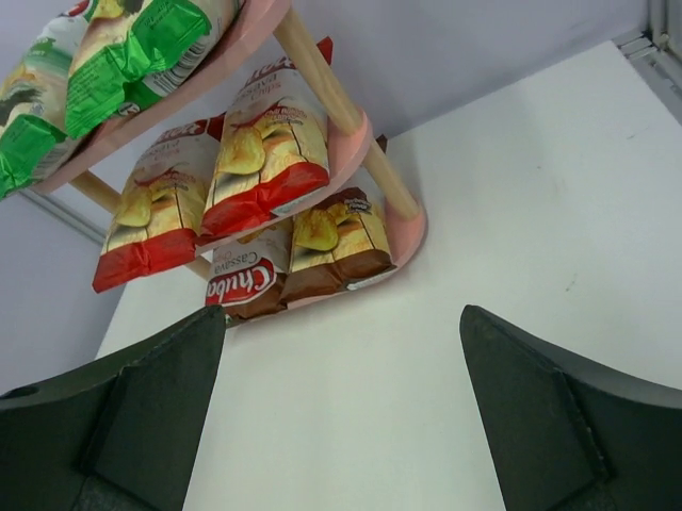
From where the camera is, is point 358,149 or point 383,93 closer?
point 358,149

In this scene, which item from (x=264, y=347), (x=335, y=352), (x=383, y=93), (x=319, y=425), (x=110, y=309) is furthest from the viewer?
(x=110, y=309)

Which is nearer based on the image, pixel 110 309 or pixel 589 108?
pixel 589 108

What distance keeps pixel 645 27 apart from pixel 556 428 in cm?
77.4

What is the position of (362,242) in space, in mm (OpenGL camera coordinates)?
(22, 23, -533)

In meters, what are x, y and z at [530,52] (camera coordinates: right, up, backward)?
(0.297, 0.334, -0.664)

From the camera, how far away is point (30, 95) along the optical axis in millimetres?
383

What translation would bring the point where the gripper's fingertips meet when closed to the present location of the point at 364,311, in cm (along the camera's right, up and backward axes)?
(2.9, -5.2, -43.7)

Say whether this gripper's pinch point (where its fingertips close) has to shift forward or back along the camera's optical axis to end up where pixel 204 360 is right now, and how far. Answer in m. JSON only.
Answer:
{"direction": "back", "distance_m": 0.019}

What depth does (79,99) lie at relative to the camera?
0.353 m

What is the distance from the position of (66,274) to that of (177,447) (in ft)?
3.380

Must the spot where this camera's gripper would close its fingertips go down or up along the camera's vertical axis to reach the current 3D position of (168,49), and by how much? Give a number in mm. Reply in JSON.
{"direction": "up", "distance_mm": 180}

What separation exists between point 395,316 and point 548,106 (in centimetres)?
39.1

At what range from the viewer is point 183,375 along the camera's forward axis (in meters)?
0.114

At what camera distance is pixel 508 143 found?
621 mm

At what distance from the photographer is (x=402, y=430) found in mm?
464

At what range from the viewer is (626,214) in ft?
1.535

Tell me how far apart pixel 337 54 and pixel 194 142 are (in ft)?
0.936

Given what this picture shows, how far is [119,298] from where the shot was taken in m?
1.042

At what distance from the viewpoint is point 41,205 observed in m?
0.934

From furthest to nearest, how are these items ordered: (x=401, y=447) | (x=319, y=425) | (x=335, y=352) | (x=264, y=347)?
(x=264, y=347) > (x=335, y=352) > (x=319, y=425) > (x=401, y=447)

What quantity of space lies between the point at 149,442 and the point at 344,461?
1.415 ft

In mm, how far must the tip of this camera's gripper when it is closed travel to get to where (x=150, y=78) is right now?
298

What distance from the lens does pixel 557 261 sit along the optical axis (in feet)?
1.573

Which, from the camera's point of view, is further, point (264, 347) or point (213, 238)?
point (264, 347)

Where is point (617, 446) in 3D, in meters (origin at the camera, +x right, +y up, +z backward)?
(0.042, -0.029, -0.064)

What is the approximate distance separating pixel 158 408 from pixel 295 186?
13.00 inches
